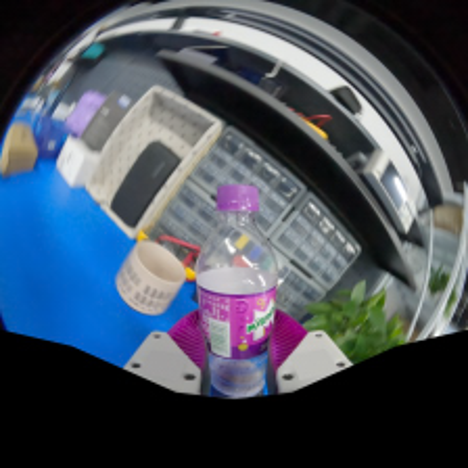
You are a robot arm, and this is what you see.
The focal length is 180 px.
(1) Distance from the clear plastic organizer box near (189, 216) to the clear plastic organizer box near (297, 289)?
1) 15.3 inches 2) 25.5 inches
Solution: 1
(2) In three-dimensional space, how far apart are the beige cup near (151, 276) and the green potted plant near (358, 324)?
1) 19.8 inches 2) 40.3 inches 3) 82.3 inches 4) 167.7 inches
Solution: 1
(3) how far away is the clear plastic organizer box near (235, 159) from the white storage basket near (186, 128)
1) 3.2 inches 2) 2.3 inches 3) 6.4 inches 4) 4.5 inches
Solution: 3
